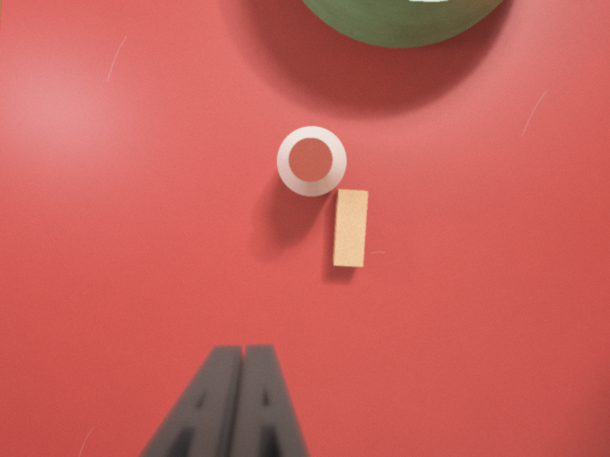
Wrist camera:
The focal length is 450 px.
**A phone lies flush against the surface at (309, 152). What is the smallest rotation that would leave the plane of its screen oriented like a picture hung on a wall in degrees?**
approximately 90 deg

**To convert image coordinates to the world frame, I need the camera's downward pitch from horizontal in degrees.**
approximately 83 deg

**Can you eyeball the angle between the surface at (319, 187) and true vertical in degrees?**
approximately 31 deg

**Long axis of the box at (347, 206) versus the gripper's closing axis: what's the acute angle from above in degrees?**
approximately 86 deg

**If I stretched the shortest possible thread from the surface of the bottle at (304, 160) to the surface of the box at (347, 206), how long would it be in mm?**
approximately 5mm

